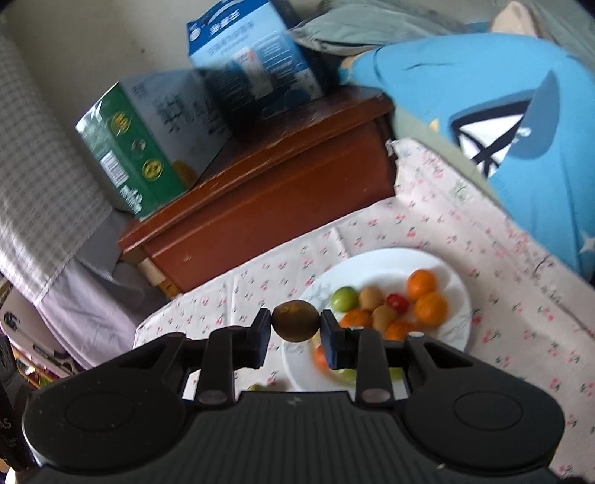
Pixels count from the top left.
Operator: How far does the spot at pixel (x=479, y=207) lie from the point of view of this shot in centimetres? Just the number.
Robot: 21.8
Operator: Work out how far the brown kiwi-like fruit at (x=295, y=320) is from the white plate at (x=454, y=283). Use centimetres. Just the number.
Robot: 20.1
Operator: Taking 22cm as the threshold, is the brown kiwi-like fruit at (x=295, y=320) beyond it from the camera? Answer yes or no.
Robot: no
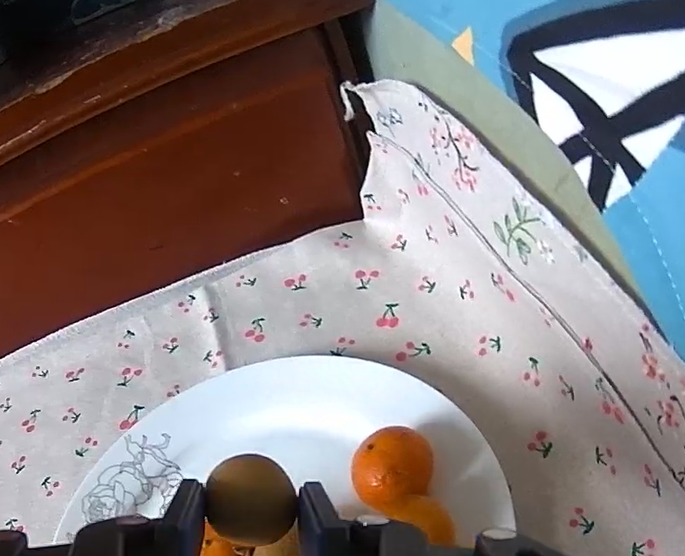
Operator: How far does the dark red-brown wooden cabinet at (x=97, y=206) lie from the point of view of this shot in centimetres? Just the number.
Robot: 32.9
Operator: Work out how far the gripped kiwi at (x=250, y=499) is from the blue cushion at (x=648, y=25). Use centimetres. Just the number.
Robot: 14.9
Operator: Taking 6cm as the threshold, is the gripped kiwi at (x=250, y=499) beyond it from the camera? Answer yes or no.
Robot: yes
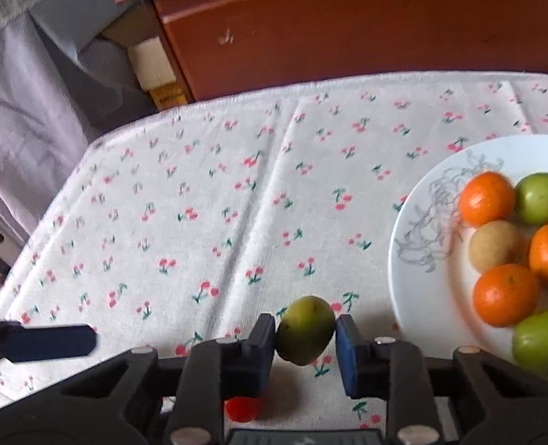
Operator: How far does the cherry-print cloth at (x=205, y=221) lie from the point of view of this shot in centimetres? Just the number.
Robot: 26.4
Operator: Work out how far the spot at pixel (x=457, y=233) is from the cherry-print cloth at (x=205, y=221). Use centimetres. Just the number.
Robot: 16.3
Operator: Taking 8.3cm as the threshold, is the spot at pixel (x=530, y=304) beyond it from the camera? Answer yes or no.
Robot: yes
